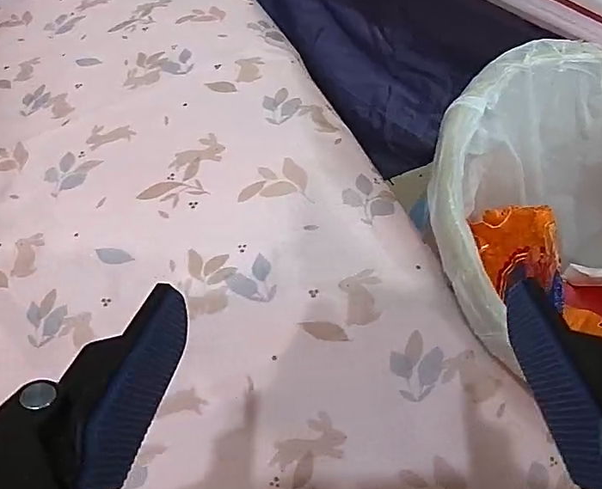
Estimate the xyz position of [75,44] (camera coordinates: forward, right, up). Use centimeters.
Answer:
(32.9, -16.2, 13.3)

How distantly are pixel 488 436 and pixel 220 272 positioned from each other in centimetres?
13.1

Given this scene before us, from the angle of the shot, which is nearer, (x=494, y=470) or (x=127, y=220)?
(x=494, y=470)

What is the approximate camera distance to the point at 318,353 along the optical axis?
0.694ft

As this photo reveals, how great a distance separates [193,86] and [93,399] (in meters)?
0.25

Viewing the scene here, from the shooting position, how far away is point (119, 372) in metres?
0.09

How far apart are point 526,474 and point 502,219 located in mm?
186

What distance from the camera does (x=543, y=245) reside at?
0.30 meters

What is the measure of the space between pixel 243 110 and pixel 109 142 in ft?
0.26

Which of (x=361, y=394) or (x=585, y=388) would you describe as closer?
(x=585, y=388)

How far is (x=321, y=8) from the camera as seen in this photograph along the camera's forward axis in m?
0.67

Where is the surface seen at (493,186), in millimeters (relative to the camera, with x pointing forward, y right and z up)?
(336, 128, 36)

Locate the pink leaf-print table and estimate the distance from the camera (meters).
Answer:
(15, 205), 0.255 meters

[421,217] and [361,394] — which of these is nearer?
[361,394]

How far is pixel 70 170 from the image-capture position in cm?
26.7

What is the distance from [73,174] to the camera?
26.5 cm

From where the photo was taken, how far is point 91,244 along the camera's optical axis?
0.794ft

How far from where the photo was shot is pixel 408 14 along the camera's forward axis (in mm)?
576
